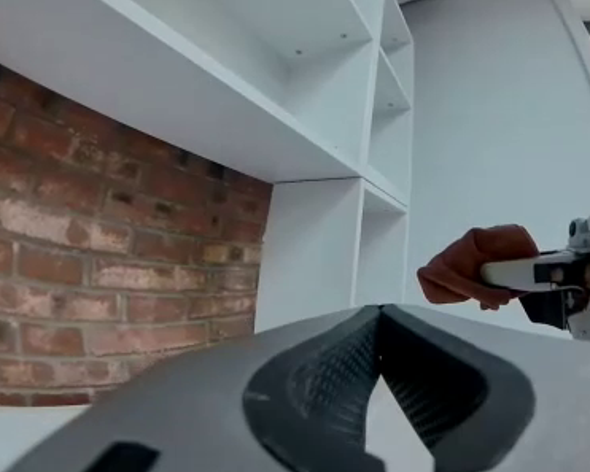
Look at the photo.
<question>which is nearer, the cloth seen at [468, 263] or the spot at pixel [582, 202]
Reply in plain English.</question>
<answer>The cloth seen at [468, 263] and the spot at pixel [582, 202] differ in depth, and the closer of them is the cloth seen at [468, 263].</answer>
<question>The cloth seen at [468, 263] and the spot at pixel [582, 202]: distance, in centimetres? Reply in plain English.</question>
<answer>In the real scene, the cloth seen at [468, 263] and the spot at pixel [582, 202] are separated by 91.4 cm, point to point.</answer>
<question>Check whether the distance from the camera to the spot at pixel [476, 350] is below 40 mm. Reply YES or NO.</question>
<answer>NO</answer>
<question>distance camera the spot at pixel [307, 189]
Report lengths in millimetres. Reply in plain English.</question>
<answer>Along the camera's viewing axis, the spot at pixel [307, 189] is 478 mm out.</answer>
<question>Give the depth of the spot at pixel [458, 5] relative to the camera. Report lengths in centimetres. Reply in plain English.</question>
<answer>Looking through the camera, the spot at pixel [458, 5] is about 77.2 cm away.</answer>
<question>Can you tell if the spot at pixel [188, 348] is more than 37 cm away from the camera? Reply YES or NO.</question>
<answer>YES</answer>
